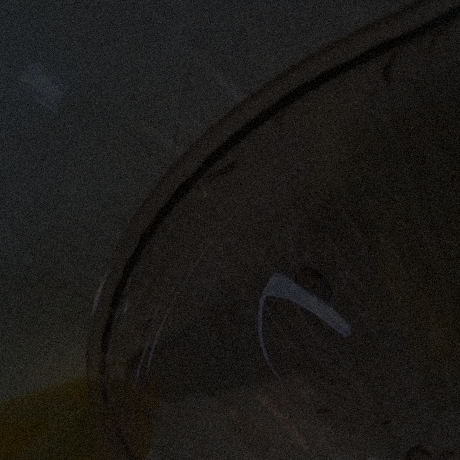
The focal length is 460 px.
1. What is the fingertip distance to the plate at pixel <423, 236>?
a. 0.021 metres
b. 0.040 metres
b. 0.040 metres
